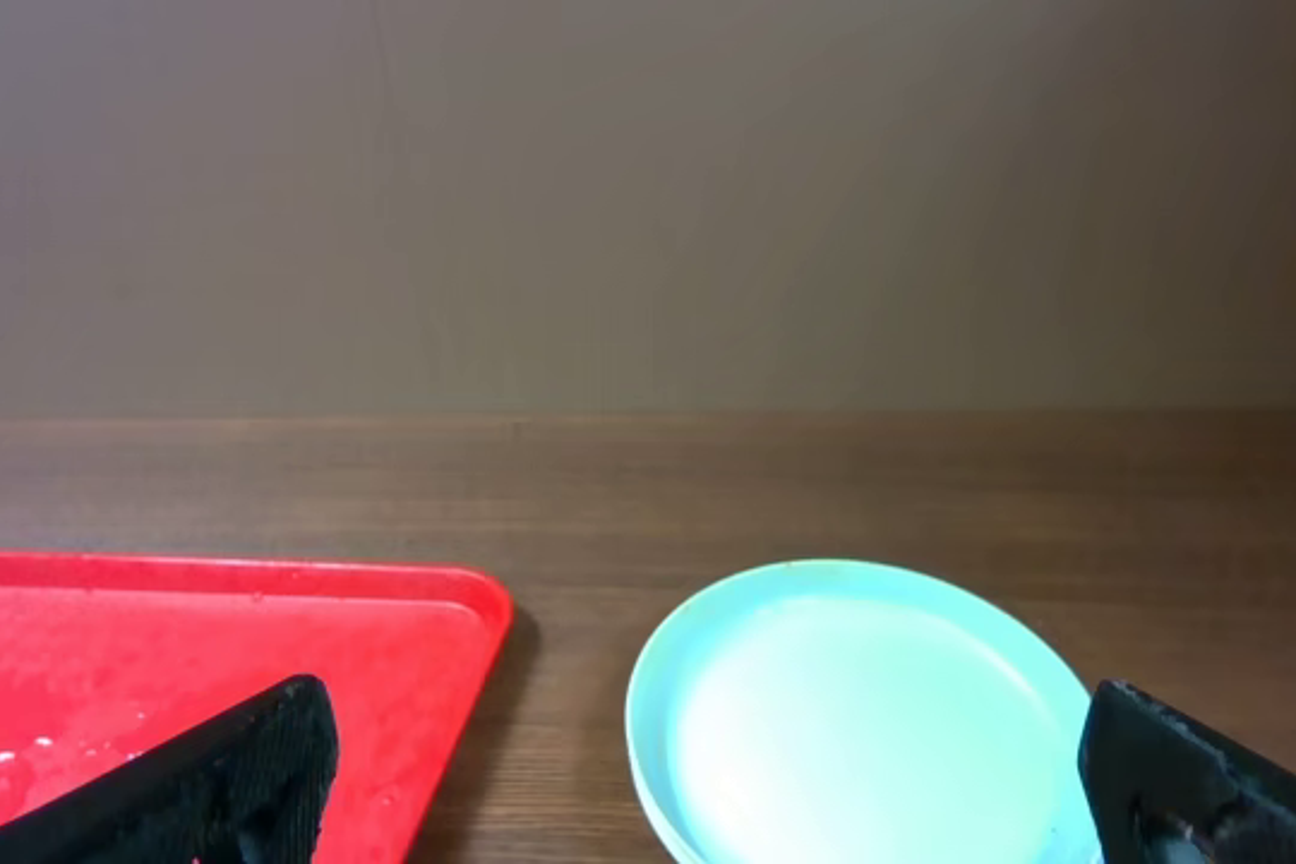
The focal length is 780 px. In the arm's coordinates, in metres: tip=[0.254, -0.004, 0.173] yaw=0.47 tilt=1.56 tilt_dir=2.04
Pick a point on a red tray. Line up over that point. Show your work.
Red tray: at (109, 646)
Spot straight below the gripper: below the picture
Offset right in the picture ~ -0.297 m
Offset up in the picture ~ 0.221 m
Picture right, in the arm's axes = (cos(yaw), sin(yaw)) = (cos(0.47), sin(0.47)) = (0.892, 0.453)
Picture up, in the arm's axes = (-sin(yaw), cos(yaw)) = (-0.453, 0.892)
Move = offset right * picture right + offset up * picture up = -0.297 * (0.892, 0.453) + 0.221 * (-0.453, 0.892) = (-0.365, 0.063) m
Target = tip + move = (0.254, -0.004) + (-0.365, 0.063) = (-0.111, 0.059) m
Distance to move = sqrt((-0.365)**2 + 0.063**2) = 0.370 m
Lined up to begin with (within 0.02 m)? 0.370 >= 0.02, so no
